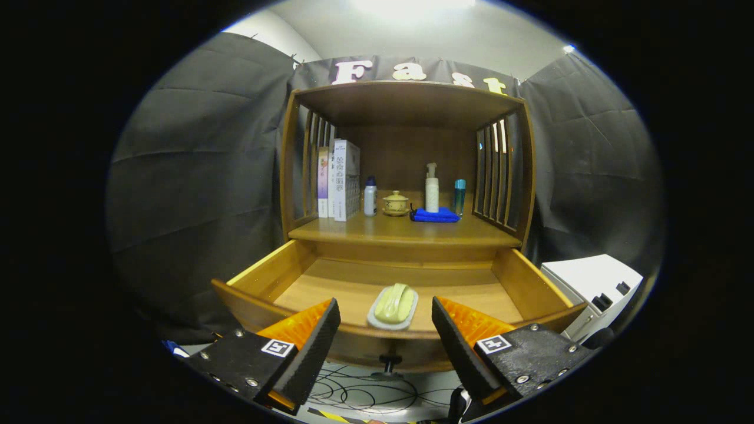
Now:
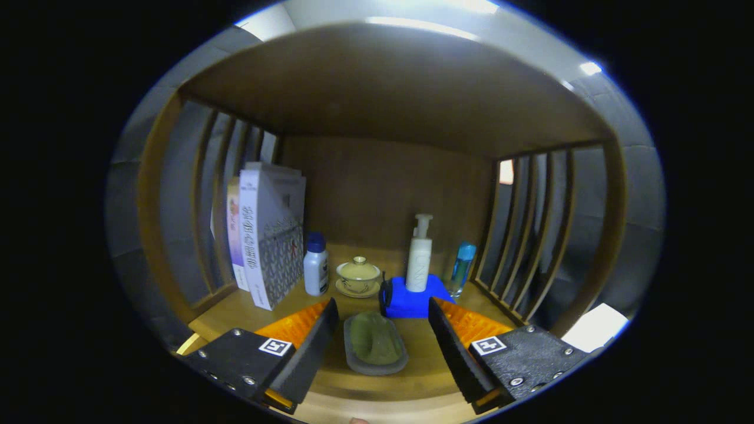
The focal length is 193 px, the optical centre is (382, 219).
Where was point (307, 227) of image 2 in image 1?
[362, 176]
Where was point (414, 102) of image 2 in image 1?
[415, 106]
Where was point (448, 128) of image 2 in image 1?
[436, 116]
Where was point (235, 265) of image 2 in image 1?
[320, 199]
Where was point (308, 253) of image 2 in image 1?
[367, 187]
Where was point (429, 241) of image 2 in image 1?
[436, 179]
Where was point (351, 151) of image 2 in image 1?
[384, 133]
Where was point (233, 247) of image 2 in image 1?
[321, 186]
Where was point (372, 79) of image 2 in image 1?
[395, 99]
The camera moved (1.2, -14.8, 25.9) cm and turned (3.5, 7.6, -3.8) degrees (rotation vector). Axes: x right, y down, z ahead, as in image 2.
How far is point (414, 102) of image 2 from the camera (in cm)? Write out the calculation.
In image 1: (415, 106)
Lens distortion: too large to triangulate
Estimated depth ≈ 19.2 cm
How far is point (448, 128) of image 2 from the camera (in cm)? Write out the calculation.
In image 1: (436, 116)
Lens distortion: too large to triangulate
Estimated depth ≈ 26.3 cm
